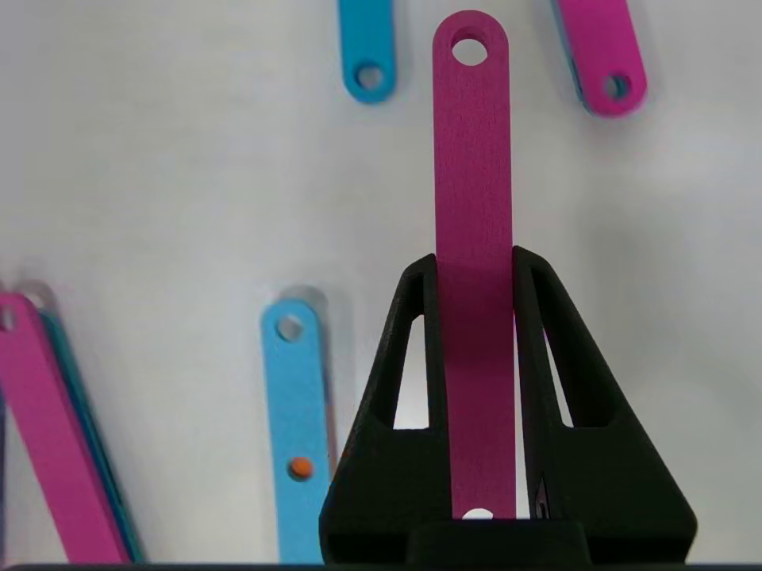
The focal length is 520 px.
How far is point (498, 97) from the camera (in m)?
0.122
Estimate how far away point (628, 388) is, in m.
0.183
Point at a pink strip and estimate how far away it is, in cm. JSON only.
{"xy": [472, 159], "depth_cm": 12.4}
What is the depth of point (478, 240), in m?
0.127
